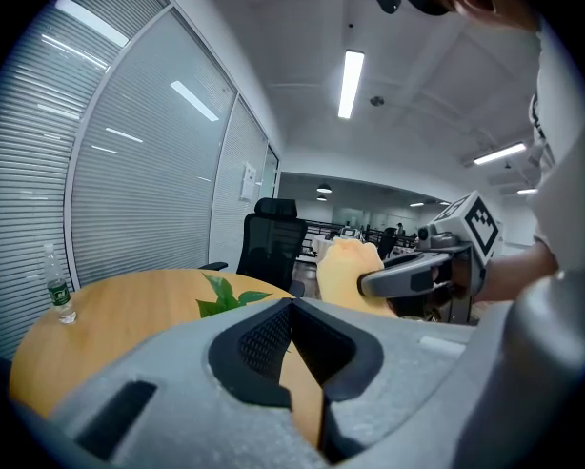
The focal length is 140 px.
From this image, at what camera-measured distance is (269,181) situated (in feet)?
9.362

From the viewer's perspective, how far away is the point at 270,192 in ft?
9.892

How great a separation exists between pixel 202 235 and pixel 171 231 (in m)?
0.345

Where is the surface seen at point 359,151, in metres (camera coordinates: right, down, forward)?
(1.562, -1.921, 2.868)

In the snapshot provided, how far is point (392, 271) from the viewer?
11.8cm

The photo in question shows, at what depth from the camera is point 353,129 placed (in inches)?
108.59

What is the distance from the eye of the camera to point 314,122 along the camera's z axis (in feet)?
9.445

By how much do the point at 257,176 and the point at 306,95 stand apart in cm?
197.2

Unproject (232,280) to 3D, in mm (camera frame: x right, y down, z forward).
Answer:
(-307, 242, 698)

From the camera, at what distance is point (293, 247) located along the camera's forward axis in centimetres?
105.9

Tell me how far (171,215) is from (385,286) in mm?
1208

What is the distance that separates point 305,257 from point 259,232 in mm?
2544

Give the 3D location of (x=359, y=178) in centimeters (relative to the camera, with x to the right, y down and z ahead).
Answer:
(153.3, -126.2, 297.6)

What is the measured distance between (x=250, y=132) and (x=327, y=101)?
6.276 feet

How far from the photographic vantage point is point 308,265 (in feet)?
11.031

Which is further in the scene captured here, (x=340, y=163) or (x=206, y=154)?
(x=340, y=163)

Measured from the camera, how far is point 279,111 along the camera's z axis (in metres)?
2.325

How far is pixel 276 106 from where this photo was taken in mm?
2153

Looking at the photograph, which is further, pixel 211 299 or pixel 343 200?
pixel 343 200

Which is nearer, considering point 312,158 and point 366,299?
point 366,299

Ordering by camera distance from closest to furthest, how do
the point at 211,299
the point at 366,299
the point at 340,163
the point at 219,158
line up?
the point at 366,299
the point at 211,299
the point at 219,158
the point at 340,163

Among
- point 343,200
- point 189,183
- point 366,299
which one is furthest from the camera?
point 343,200

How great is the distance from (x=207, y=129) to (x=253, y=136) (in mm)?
966
